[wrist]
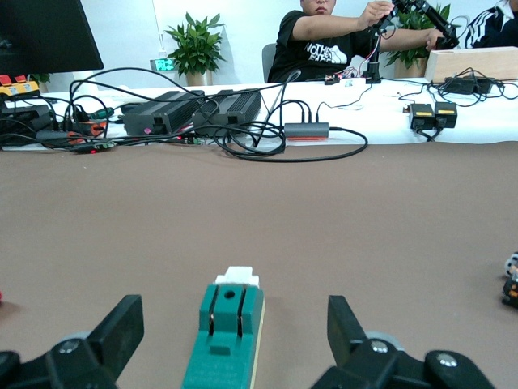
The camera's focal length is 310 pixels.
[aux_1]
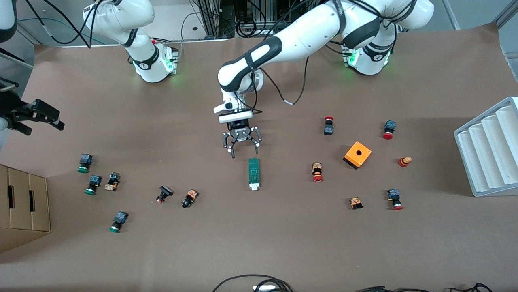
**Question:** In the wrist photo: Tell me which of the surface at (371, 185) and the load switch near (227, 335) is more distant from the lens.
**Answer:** The surface at (371, 185).

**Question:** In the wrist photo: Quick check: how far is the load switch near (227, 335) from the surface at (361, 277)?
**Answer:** Around 152 mm.

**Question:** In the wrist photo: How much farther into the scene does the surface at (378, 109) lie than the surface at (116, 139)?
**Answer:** Around 140 mm.

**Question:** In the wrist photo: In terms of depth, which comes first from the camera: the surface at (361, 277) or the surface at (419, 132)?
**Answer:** The surface at (361, 277).

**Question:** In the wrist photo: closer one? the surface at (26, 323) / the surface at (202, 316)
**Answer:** The surface at (202, 316).

